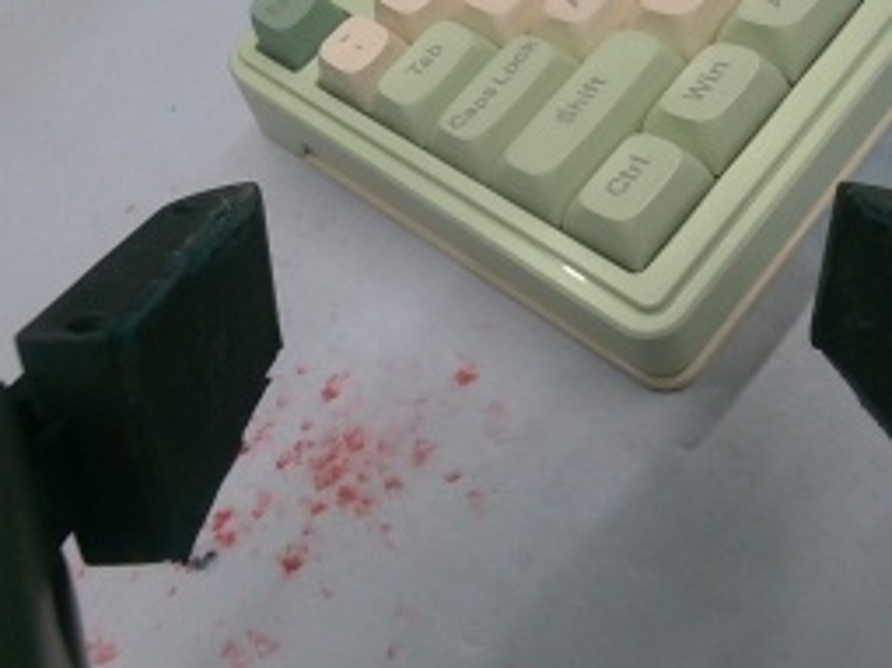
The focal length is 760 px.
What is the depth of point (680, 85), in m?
0.138
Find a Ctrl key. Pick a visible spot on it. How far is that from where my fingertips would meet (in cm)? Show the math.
Where the fingertips would meet: at (541, 247), depth ≈ 10.8 cm
Ctrl key: at (634, 190), depth ≈ 13.0 cm
Ahead = object depth − fingertip depth = 13.0 − 10.8 = 2.2 cm
Right of the fingertips ≈ 1.7 cm
Down from the fingertips ≈ -1.1 cm
Total distance = √(ahead² + right² + down²) = √(2.2² + 1.7² + (-1.1)²) = 3.0 cm
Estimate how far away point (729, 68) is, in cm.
13.6
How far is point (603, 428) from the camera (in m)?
0.142
